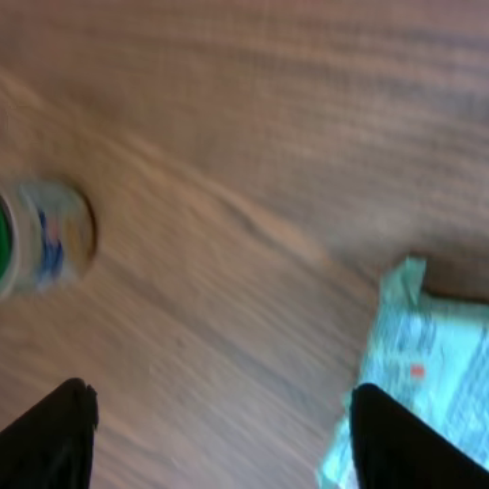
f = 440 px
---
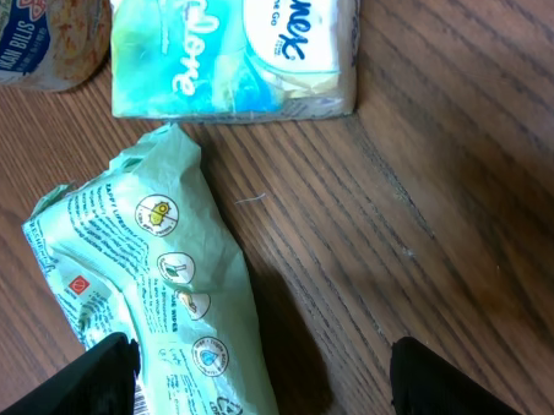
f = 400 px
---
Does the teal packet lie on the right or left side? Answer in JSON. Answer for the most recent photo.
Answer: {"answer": "left"}
